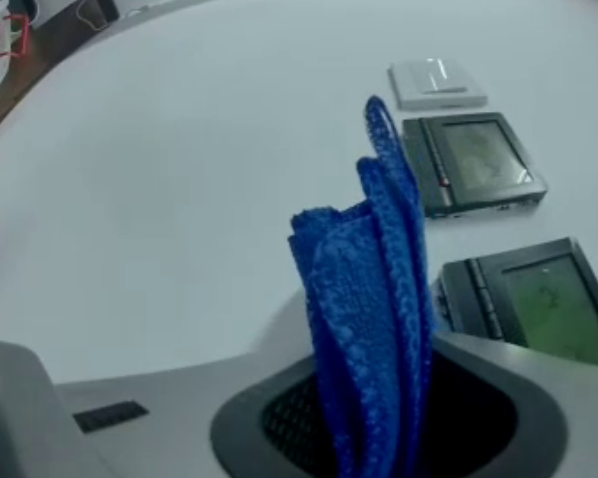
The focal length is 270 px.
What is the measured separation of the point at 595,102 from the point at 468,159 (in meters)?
0.216

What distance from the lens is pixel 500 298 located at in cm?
10.4

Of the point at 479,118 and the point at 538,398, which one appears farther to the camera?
the point at 479,118

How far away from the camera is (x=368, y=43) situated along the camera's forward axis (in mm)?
298

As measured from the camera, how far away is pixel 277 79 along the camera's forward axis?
0.926 feet

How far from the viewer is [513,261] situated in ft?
0.361

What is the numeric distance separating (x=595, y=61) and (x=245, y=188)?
1.638 ft

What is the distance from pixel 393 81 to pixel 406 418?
27.2 centimetres

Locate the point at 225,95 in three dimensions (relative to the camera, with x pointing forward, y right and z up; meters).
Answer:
(0.287, -0.089, 0.153)

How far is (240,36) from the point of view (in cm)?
41.8

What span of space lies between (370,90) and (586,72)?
0.307 meters

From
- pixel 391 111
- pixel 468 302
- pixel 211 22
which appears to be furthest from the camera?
pixel 211 22

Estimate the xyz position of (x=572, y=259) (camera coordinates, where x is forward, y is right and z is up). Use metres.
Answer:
(0.096, 0.142, -0.017)

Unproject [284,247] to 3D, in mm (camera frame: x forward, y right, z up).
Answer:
(162, -8, -5)

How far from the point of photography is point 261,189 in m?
0.192

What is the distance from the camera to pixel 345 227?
0.083m

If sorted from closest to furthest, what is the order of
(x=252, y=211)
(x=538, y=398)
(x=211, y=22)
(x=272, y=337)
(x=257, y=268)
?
(x=538, y=398)
(x=272, y=337)
(x=257, y=268)
(x=252, y=211)
(x=211, y=22)

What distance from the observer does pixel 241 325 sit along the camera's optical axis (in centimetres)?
14.4

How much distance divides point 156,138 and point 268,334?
0.766ft

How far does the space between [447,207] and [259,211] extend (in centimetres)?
11.8

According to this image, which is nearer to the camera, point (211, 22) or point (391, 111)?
point (391, 111)

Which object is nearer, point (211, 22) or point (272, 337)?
point (272, 337)

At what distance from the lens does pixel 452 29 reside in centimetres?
28.5
